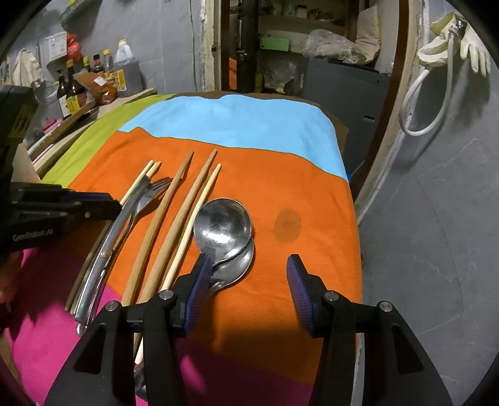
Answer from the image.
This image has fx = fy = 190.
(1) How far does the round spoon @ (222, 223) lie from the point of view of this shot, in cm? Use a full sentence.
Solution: The round spoon @ (222, 223) sits 13.3 cm from the camera.
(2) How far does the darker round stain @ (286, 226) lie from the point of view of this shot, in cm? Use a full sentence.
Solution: The darker round stain @ (286, 226) sits 14.8 cm from the camera.
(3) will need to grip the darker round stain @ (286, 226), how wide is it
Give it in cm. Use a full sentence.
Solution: The real width of the darker round stain @ (286, 226) is roughly 2.1 cm.
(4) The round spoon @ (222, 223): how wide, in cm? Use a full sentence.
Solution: Edge to edge, the round spoon @ (222, 223) spans 4.2 cm.
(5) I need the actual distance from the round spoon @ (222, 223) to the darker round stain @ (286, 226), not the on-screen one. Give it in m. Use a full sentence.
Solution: The direct distance between the round spoon @ (222, 223) and the darker round stain @ (286, 226) works out to 0.051 m.
